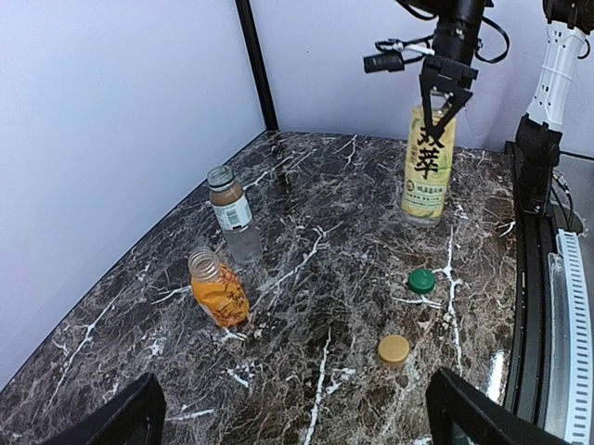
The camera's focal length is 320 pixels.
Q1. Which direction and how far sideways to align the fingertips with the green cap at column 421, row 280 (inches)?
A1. Should be 7 inches right.

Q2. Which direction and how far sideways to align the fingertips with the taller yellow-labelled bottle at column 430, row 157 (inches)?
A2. Should be 8 inches right.

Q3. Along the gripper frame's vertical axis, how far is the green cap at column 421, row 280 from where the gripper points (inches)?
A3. The gripper should go 6 inches down.

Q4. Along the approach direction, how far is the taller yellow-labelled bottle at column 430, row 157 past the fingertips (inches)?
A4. Estimated 14 inches.

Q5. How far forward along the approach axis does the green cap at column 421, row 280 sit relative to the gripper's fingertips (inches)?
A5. About 11 inches, forward only.

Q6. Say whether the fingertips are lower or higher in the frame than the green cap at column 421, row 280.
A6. The fingertips are lower in the frame.

